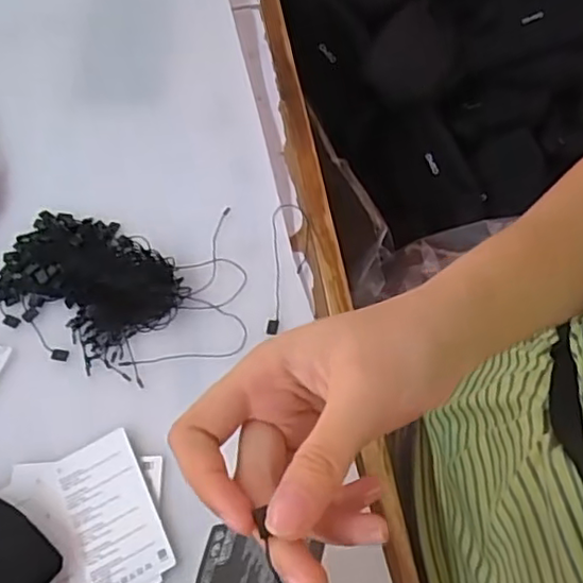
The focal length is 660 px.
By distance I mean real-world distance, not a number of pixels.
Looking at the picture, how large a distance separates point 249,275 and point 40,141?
205mm

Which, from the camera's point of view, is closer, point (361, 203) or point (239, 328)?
point (239, 328)

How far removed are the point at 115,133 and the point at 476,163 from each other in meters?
0.434

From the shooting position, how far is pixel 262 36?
1.964 ft

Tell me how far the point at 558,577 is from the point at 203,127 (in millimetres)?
414

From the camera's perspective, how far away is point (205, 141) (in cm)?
54.3

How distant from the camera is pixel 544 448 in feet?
1.128

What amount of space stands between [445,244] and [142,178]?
319 millimetres

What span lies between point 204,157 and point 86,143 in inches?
3.60

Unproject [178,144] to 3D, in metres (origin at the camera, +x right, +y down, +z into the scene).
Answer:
(-0.089, -0.118, 0.539)

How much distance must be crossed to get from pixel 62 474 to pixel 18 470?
2.7 centimetres

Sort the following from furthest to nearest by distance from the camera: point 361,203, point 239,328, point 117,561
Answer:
point 361,203
point 239,328
point 117,561

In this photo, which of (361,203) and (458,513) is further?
(361,203)

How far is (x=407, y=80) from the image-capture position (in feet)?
2.649

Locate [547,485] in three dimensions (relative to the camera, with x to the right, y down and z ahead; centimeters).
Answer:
(13.2, 10.0, 33.2)

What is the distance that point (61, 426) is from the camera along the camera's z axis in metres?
0.426

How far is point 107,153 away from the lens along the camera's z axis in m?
0.531

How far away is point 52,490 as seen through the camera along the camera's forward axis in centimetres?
40.5

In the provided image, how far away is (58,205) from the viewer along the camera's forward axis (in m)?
0.504

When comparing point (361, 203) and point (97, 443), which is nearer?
point (97, 443)

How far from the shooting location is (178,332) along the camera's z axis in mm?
451

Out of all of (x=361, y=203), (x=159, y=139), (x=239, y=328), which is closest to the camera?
(x=239, y=328)

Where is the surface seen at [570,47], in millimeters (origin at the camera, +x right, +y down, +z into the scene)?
(364, -318, 833)
